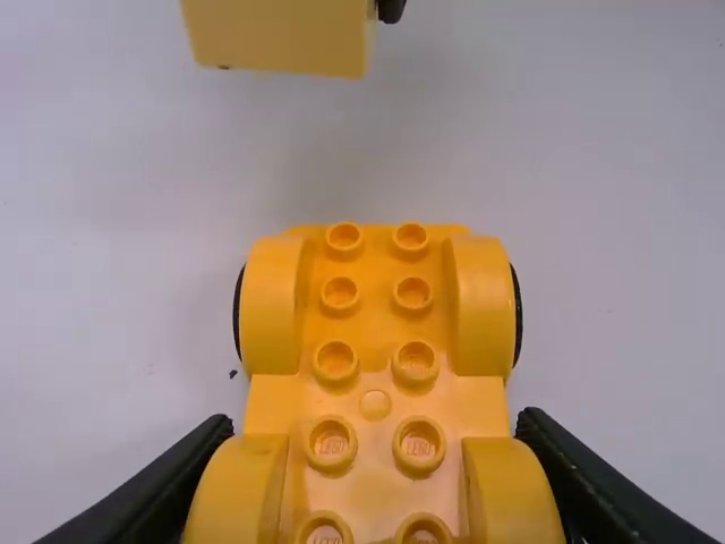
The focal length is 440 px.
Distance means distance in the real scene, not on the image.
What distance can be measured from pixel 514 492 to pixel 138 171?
6.13 inches

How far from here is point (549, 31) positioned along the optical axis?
0.212m

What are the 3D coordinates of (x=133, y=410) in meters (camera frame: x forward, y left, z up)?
(0.108, 0.059, -0.033)

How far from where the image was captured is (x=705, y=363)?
0.113m

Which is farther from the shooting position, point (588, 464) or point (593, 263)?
point (593, 263)

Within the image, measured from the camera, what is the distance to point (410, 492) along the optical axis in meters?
0.079

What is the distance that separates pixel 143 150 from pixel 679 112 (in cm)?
20.8

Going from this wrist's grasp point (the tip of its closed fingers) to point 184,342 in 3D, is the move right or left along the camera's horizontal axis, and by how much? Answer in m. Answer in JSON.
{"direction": "left", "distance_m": 0.051}

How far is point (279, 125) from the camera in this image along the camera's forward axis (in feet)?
0.563

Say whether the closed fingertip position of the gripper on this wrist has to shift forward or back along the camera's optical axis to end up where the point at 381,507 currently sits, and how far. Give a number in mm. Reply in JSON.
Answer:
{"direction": "back", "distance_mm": 17}

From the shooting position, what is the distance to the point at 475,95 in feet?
0.596

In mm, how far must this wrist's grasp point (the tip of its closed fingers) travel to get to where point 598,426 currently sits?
54

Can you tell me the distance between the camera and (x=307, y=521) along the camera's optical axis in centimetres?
7.4

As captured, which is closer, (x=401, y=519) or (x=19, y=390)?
(x=401, y=519)

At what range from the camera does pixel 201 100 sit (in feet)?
0.599

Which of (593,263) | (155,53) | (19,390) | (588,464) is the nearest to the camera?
(588,464)

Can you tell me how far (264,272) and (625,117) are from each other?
0.159m

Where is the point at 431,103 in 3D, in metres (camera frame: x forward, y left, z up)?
(0.178, -0.024, 0.070)

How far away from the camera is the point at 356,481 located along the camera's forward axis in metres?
0.080

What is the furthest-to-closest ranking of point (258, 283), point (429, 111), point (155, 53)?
point (155, 53) > point (429, 111) > point (258, 283)

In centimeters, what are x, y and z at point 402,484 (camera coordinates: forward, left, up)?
(8.0, -0.5, -3.8)

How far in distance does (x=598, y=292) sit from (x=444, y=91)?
10.6 cm

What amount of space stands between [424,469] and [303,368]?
0.102 ft

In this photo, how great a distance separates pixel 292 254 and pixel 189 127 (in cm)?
10.8

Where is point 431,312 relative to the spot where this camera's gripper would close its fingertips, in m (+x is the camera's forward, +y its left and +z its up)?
(0.003, -0.012, 0.027)

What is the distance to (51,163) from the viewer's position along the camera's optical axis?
0.527 ft

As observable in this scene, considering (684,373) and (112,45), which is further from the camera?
(112,45)
